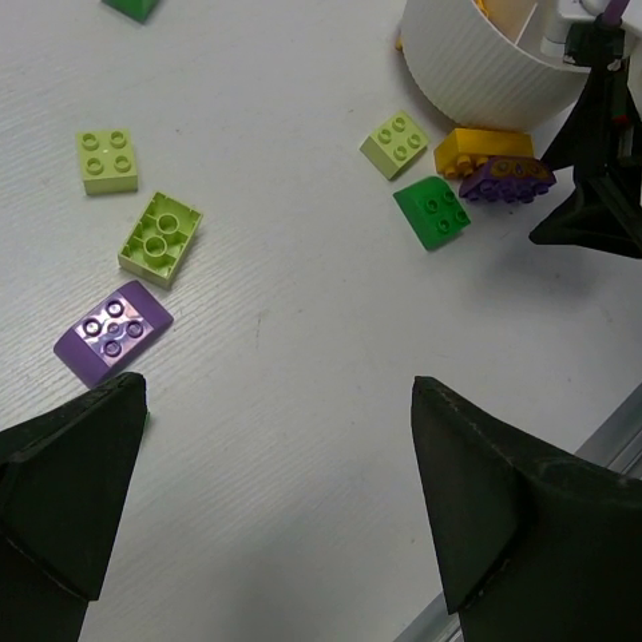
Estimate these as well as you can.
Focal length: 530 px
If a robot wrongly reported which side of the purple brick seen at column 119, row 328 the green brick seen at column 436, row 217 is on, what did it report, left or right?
left
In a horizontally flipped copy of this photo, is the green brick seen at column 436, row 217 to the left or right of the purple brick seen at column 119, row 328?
left
